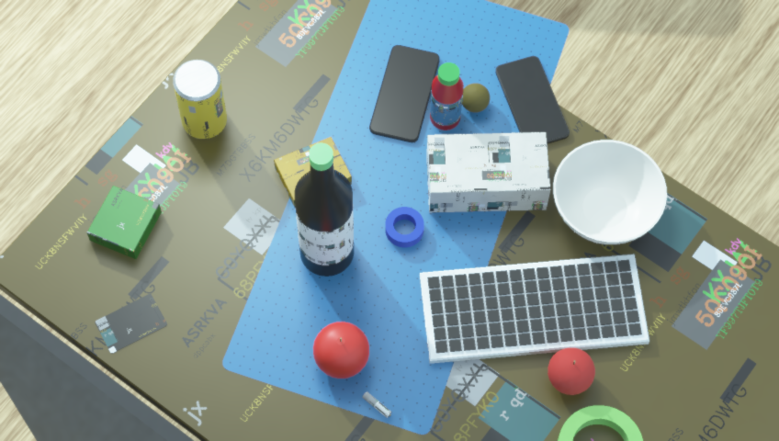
### how far the phone at x=404, y=94 from point x=722, y=263
A. 0.33 metres
B. 0.52 metres
B.

### Estimate depth: the battery at x=377, y=404.
A. 2.22 metres
B. 1.40 metres
A.

### what depth is the phone at x=404, y=94 at
A. 1.52 metres
B. 3.86 metres
C. 2.42 metres
C.

### What's the camera depth reading for point x=423, y=301?
A. 4.45 metres
B. 1.17 metres
C. 0.60 metres
D. 2.28 metres
D.

### What depth does the camera see point x=678, y=427 at?
A. 0.24 metres
B. 2.22 metres
C. 0.50 metres
D. 1.05 metres
B.

### What is the direct line distance between the battery at x=377, y=404 and the box at x=124, y=222?
A. 0.44 metres
B. 3.58 metres
C. 0.88 metres
D. 1.78 metres
A.

### Depth estimate for point x=393, y=315, please.
A. 4.80 metres
B. 2.29 metres
B.

